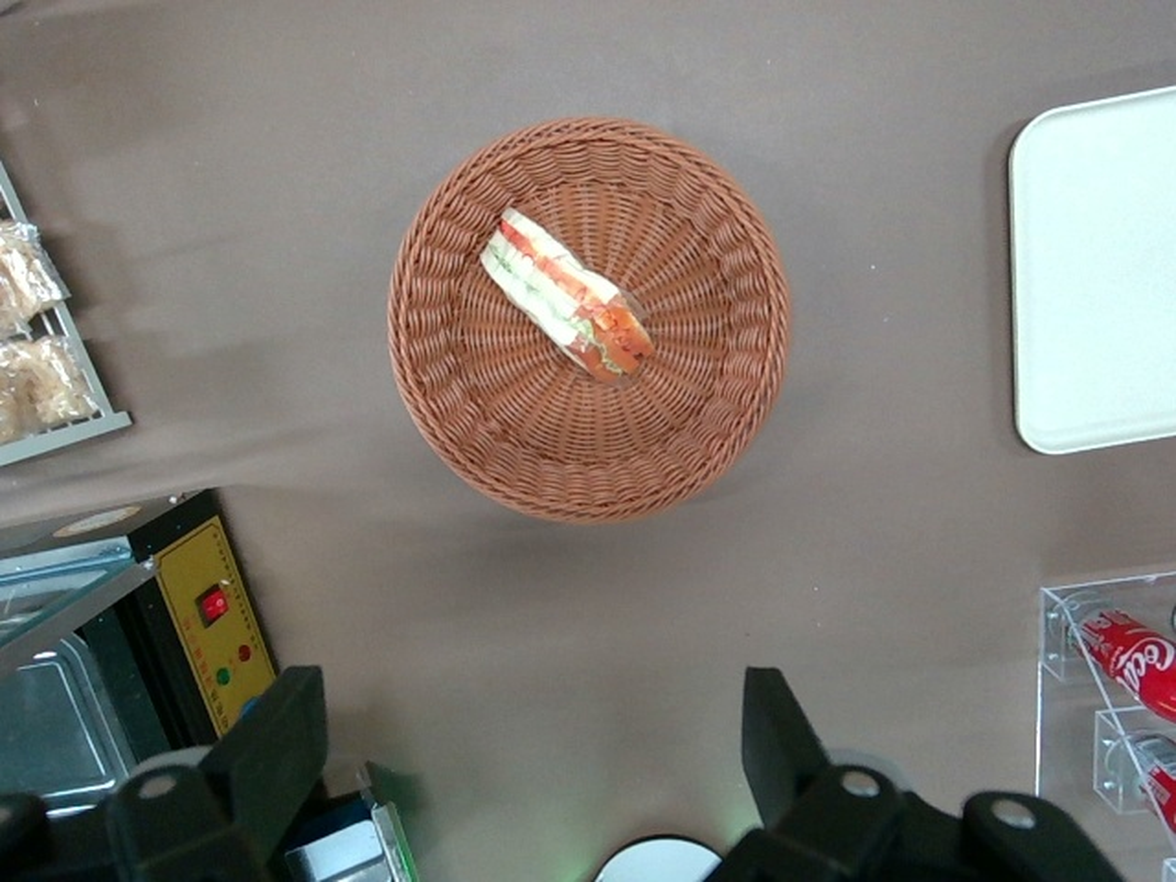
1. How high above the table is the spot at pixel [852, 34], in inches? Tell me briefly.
Its height is 0.0 inches.
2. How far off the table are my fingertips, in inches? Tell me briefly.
The drop is 17.2 inches.
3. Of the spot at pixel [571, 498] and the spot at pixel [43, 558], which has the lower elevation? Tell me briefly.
The spot at pixel [571, 498] is lower.
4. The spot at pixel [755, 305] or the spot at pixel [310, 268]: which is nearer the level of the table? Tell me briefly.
It's the spot at pixel [310, 268].
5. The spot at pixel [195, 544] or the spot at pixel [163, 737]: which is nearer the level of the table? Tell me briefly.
The spot at pixel [195, 544] is lower.
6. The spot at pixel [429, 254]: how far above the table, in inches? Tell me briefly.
Its height is 1.8 inches.
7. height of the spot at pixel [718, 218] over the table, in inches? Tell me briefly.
Its height is 1.5 inches.
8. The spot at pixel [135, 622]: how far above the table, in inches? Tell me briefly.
It's 5.0 inches up.
